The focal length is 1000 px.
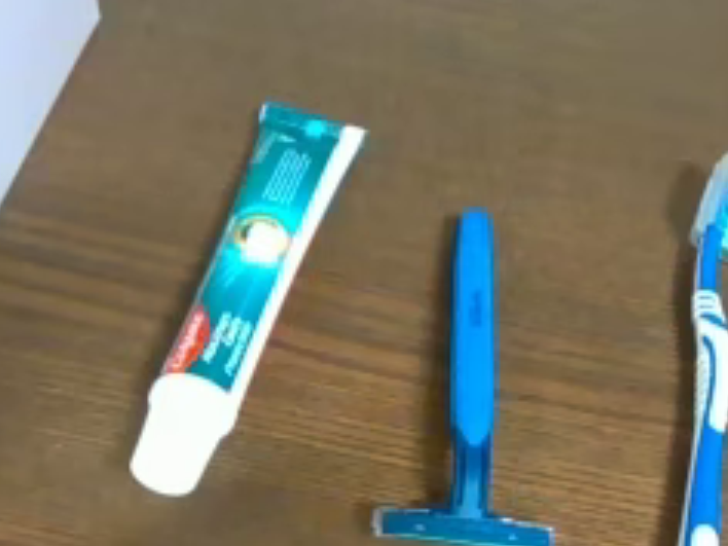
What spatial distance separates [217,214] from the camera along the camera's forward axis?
308 mm

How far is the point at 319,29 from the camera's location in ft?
1.24

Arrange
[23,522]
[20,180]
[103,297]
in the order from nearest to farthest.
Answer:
[23,522], [103,297], [20,180]

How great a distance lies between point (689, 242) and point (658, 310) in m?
0.03

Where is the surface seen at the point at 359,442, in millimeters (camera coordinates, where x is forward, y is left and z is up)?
(257, 1, -44)

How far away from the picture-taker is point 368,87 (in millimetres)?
357

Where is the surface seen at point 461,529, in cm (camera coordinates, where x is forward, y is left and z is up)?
(23.6, -2.4, -6.2)

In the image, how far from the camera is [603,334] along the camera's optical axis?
290 mm

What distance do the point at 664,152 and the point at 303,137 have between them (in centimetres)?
12.7

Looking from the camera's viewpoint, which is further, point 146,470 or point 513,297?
point 513,297

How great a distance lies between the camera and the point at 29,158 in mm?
317

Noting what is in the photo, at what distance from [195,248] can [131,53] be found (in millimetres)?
96

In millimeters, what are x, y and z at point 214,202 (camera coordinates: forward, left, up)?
(311, 45, 21)

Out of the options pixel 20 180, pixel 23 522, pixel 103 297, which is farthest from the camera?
pixel 20 180

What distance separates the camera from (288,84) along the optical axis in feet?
1.16

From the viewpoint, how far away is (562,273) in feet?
1.00

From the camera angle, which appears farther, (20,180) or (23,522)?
(20,180)

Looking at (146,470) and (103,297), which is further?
(103,297)

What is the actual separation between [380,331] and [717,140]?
6.19 inches

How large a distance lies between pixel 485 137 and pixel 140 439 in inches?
6.42

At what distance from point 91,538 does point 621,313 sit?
0.532ft

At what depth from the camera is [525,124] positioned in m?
0.35

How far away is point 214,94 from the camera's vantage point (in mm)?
347
